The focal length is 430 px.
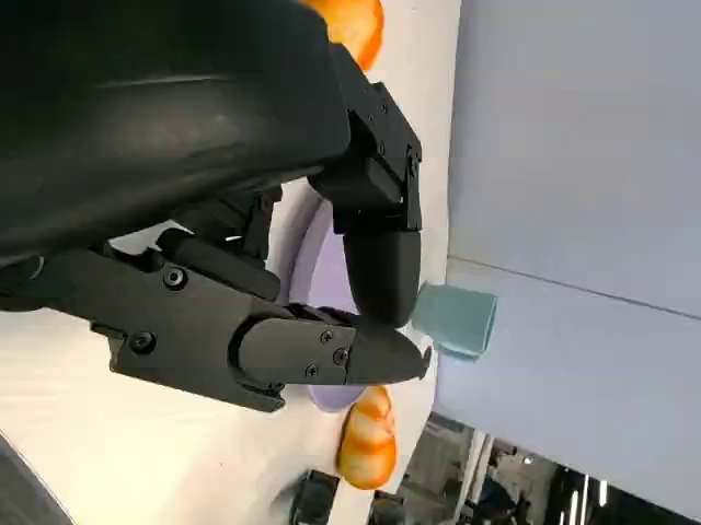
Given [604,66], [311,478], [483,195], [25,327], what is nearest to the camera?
[25,327]

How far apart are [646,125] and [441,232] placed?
27.8 centimetres

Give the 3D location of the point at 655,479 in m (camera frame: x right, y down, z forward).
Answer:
(0.471, 0.341, 0.671)

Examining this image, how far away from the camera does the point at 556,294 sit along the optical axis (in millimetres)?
616

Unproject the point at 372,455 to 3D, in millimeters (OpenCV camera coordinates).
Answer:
(16, 186, 415)

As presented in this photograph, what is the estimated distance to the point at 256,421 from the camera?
291 millimetres

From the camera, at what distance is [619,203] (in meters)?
0.520

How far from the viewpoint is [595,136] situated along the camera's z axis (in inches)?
19.66

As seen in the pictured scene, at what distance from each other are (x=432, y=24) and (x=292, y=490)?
18.11 inches

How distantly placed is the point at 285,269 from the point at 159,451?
0.127 metres

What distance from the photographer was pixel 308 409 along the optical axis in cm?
36.1

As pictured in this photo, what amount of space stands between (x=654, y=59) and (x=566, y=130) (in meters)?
0.105

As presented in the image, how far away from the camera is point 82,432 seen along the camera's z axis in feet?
0.559

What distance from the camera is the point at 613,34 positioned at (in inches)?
17.54

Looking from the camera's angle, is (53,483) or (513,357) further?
(513,357)

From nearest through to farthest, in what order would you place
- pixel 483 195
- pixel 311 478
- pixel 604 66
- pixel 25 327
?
pixel 25 327
pixel 311 478
pixel 604 66
pixel 483 195

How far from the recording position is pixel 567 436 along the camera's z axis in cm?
72.2

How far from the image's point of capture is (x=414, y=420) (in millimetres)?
736

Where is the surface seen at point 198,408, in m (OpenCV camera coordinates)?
(-0.085, 0.079, 0.233)

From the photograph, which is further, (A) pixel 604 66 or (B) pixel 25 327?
(A) pixel 604 66

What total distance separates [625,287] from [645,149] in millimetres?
182

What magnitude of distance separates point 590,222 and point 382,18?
0.436 metres
